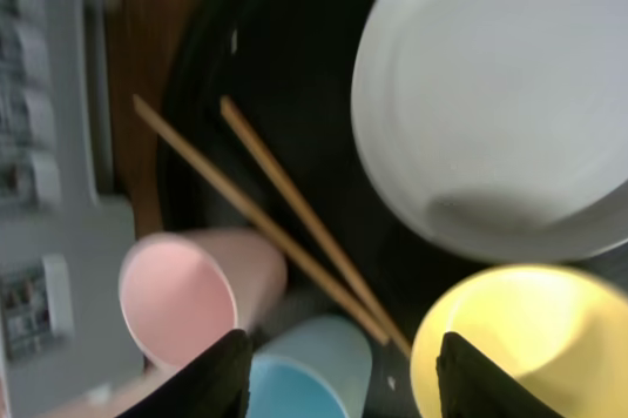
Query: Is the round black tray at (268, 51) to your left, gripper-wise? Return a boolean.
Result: True
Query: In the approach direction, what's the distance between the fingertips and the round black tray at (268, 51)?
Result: 20.8 cm.
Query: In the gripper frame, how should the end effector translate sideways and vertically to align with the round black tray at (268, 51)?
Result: 5.2 cm to the left; 6.3 cm up.
